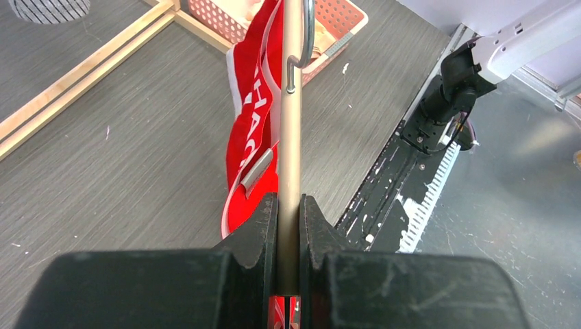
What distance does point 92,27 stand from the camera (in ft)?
1.71

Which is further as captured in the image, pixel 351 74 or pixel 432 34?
pixel 432 34

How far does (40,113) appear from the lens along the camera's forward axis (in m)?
0.43

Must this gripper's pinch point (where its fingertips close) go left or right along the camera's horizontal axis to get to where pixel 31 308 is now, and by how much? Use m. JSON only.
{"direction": "left", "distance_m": 0.025}

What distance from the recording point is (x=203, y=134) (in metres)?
0.49

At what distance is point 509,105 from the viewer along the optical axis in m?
0.67

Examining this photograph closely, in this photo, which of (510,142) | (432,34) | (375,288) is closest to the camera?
(375,288)

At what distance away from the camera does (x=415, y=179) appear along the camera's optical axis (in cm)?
53.8

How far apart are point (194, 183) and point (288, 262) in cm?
37.3

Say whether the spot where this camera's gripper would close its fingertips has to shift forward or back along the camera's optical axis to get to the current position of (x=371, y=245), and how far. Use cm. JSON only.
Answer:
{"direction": "forward", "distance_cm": 32.7}

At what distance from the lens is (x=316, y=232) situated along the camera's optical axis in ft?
0.30

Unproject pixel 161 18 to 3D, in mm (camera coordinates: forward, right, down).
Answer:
(534, -234, -268)

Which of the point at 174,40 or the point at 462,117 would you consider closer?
the point at 174,40

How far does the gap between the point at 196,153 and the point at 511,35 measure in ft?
1.65

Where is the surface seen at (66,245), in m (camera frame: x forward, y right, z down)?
(0.391, -0.300, 0.105)

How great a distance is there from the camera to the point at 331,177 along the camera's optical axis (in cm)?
51.0

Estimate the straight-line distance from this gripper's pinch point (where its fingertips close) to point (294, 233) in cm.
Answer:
3.0

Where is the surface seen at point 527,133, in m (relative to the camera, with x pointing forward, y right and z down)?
(0.643, 0.521, -0.073)

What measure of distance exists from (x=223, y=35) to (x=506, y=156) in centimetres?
61.5

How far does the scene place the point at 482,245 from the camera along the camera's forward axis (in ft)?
1.70

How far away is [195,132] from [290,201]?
40.0 cm

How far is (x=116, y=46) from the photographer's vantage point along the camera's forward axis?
1.556 feet

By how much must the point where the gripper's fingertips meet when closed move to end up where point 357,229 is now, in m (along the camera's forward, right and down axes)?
(0.333, 0.112, 0.086)

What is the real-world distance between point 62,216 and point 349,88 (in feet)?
1.71

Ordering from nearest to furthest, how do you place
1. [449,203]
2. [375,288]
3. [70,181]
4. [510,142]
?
[375,288] → [70,181] → [449,203] → [510,142]

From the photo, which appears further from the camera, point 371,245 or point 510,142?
point 510,142

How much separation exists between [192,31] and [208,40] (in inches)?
1.50
